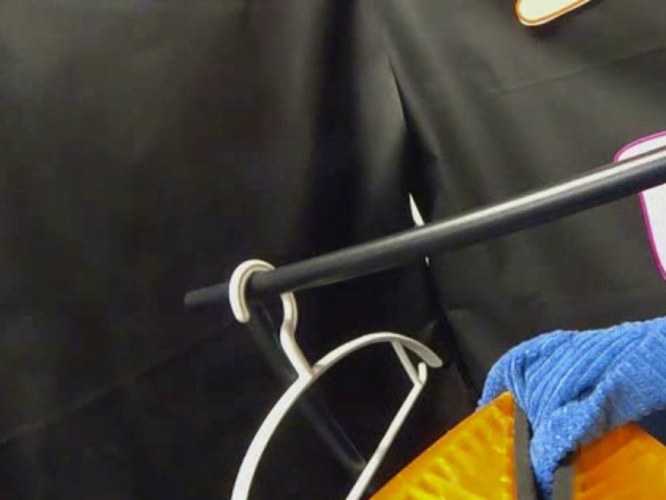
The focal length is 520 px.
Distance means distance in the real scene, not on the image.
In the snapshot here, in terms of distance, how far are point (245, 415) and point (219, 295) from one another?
0.206 metres

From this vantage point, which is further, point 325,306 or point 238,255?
point 325,306

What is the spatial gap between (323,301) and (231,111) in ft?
0.924

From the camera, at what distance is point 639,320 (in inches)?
24.53

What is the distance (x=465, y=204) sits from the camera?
77.6 cm

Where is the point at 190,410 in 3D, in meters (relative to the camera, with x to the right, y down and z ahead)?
(-0.139, 0.161, 0.423)

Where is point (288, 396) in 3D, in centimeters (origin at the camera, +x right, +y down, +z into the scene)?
(-3.3, 9.9, 29.9)

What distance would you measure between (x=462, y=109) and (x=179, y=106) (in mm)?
445

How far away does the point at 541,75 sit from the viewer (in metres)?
0.638

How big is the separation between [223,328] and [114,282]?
118 millimetres

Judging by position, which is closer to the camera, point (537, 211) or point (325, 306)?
point (537, 211)

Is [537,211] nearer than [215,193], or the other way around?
[537,211]

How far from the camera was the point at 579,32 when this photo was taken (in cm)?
57.4

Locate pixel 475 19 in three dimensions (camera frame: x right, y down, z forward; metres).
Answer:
(0.200, -0.401, 0.681)

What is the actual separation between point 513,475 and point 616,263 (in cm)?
64.0

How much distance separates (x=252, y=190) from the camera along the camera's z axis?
56.6cm

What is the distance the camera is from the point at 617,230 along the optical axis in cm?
61.5

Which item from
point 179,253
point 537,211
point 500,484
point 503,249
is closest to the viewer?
point 500,484

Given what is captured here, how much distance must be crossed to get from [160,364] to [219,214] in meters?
0.187

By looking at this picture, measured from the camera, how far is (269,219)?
580 mm

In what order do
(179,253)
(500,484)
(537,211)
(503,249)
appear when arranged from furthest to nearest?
(503,249), (179,253), (537,211), (500,484)

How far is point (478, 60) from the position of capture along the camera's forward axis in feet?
2.294

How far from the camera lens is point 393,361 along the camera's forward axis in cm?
72.7
